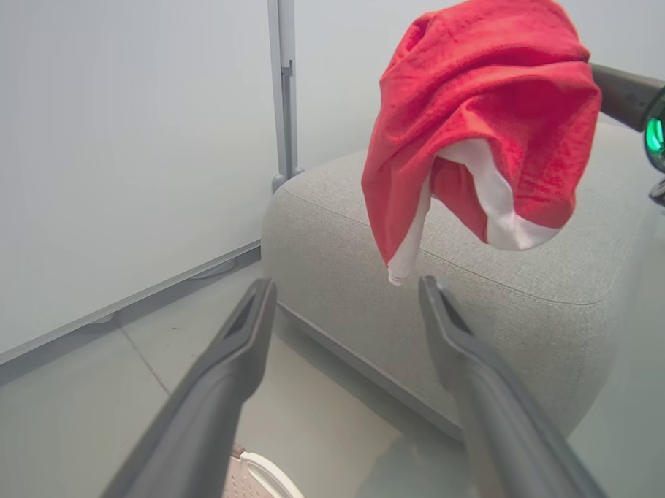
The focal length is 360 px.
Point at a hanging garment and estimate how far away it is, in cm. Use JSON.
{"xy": [485, 93], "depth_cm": 16.1}
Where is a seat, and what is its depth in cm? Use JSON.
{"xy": [544, 269], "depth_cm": 39.5}
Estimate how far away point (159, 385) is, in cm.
64.1
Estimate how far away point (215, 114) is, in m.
0.742
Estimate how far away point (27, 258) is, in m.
0.574
